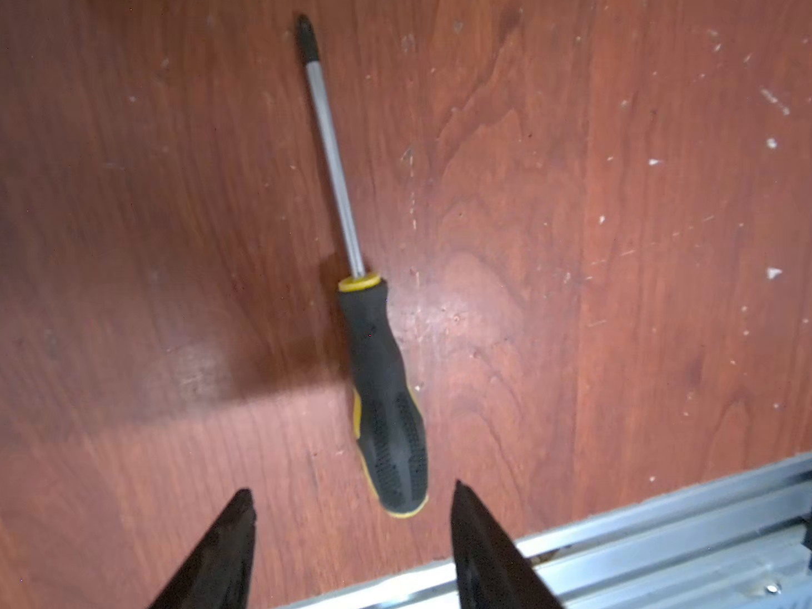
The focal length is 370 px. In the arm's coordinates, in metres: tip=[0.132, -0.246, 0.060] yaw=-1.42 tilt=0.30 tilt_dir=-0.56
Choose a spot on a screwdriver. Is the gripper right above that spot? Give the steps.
Screwdriver: at (380, 395)
Going straight down, the gripper lands at: (326, 393)
Offset right in the picture ≈ 0.016 m
Offset up in the picture ≈ 0.008 m
Picture right, in the arm's axes = (cos(yaw), sin(yaw)) = (cos(-1.42), sin(-1.42)) = (0.150, -0.989)
Picture up, in the arm's axes = (-sin(yaw), cos(yaw)) = (0.989, 0.150)
Move = offset right × picture right + offset up × picture up = 0.016 × (0.150, -0.989) + 0.008 × (0.989, 0.150) = (0.010, -0.015) m
Target = tip + move = (0.132, -0.246) + (0.010, -0.015) = (0.142, -0.261) m
Distance to move = √(0.010² + (-0.015)²) = 0.018 m
Lined up (within 0.02 m)? 0.018 < 0.02, so yes
